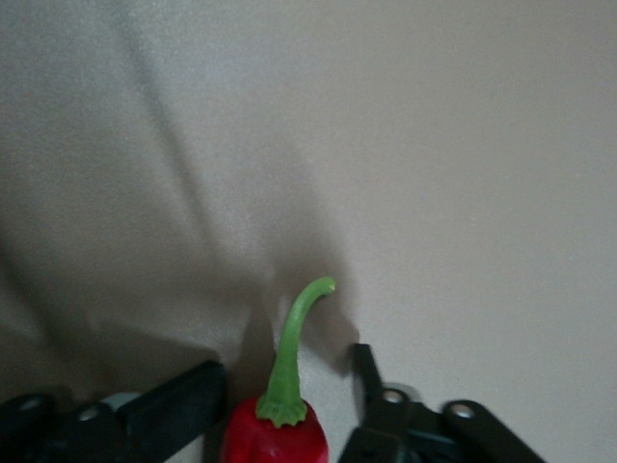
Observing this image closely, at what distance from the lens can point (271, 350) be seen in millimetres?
142

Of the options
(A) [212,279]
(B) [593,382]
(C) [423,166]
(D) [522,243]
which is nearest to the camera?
(A) [212,279]

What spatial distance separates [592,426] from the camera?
23.2 cm

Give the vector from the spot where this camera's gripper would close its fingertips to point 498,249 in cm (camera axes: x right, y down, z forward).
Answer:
(9.7, -5.6, 0.8)

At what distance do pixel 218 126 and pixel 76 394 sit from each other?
0.098 metres

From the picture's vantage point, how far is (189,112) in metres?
0.115

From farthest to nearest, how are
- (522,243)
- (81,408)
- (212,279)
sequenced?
(522,243)
(212,279)
(81,408)

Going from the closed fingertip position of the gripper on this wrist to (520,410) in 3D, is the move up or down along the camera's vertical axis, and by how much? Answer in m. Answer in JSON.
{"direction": "down", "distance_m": 0.034}

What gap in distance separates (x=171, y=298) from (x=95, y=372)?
0.111ft

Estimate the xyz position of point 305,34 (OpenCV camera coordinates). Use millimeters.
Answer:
(-2, -66, 122)

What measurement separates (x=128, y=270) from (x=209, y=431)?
0.226 feet

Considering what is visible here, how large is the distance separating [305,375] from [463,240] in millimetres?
89

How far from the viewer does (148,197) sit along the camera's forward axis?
0.116 m

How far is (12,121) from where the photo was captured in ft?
0.329

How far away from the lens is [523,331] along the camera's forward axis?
0.191 m

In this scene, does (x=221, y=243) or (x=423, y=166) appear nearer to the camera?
(x=221, y=243)

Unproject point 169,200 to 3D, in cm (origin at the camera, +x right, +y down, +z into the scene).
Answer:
(-4.5, -1.1, 11.8)

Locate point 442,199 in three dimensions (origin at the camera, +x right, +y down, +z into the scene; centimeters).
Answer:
(5.4, -1.5, 15.5)

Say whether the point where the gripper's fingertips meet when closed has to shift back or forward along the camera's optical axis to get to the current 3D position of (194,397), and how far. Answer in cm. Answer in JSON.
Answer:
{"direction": "back", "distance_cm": 4.1}

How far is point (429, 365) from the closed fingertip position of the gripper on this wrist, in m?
0.066

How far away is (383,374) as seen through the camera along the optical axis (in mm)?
164

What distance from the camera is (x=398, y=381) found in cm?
16.8

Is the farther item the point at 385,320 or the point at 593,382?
the point at 593,382

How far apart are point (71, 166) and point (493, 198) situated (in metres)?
0.161

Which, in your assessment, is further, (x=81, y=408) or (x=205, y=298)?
(x=205, y=298)

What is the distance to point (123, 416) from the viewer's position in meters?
0.110

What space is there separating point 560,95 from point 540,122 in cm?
1.6
